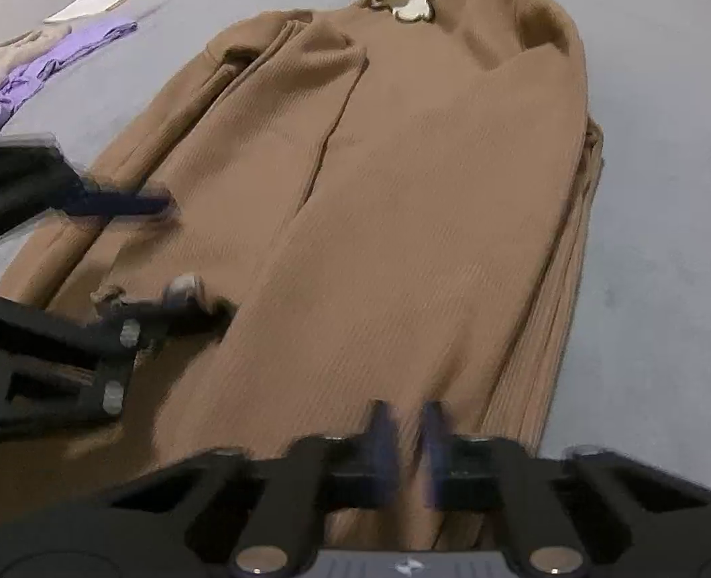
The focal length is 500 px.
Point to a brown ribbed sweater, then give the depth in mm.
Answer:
(411, 180), 227 mm

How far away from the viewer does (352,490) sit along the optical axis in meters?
0.09

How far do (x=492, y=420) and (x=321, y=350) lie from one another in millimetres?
62

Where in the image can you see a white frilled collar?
(411,1)

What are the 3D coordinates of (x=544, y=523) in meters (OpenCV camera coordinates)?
(0.026, 0.033, 0.062)

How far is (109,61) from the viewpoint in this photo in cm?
51.7

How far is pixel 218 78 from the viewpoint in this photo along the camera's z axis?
1.041 feet

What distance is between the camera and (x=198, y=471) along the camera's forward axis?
0.08 meters

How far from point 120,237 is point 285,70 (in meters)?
0.15

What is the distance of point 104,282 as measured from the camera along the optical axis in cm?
23.8

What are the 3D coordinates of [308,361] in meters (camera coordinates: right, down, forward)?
(-0.016, 0.024, 0.167)

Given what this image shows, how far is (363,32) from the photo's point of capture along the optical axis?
370 mm

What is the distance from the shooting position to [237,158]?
280mm

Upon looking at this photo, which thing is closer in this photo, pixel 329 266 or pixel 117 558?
pixel 117 558

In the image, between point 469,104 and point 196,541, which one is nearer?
point 196,541

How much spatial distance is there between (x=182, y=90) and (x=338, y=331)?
254 millimetres

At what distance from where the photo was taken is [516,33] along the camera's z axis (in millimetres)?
312

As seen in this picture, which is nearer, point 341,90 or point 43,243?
point 43,243

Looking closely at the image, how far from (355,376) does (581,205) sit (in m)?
0.14
